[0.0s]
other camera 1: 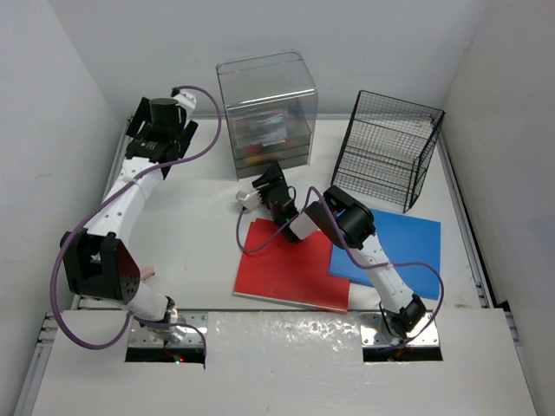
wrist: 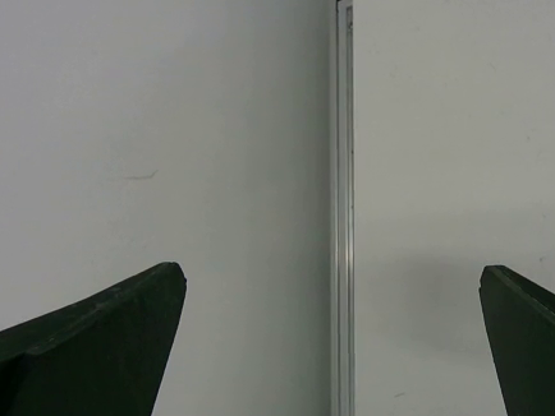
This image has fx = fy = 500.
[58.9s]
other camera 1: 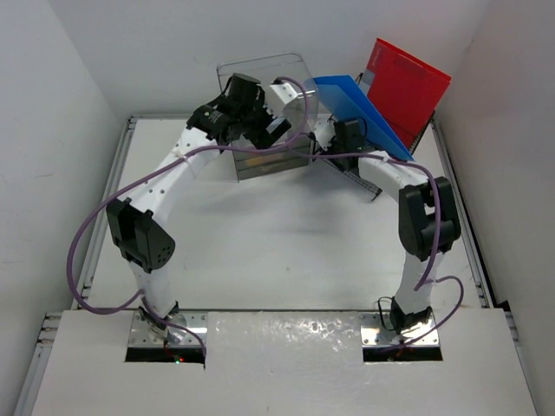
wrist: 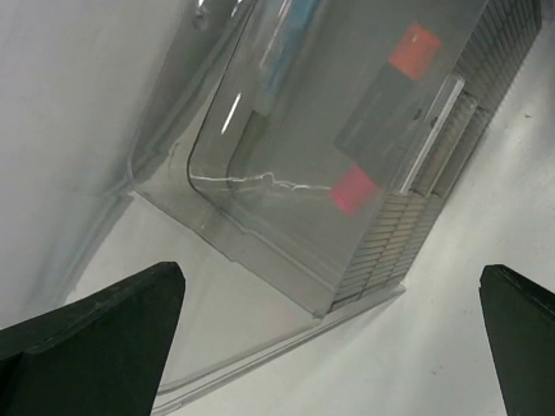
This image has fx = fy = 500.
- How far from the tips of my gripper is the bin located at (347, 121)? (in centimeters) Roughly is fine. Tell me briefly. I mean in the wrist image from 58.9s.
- The Euclidean distance from the gripper fingertips to the bin located at (347, 121) is 24 centimetres.
